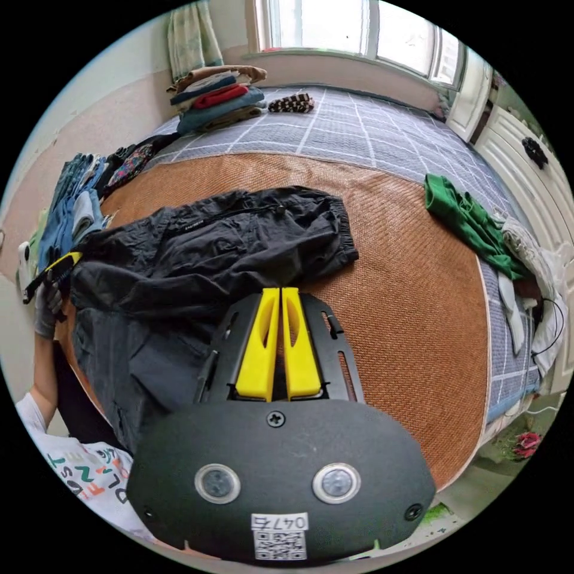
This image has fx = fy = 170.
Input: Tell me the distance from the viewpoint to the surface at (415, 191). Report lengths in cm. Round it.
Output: 39
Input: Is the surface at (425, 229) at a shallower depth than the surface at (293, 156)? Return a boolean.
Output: True
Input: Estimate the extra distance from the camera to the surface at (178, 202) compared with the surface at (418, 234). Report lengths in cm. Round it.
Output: 6
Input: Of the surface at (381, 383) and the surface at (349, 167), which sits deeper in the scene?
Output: surface at (349, 167)
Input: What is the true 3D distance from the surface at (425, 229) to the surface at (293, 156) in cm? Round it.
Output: 46
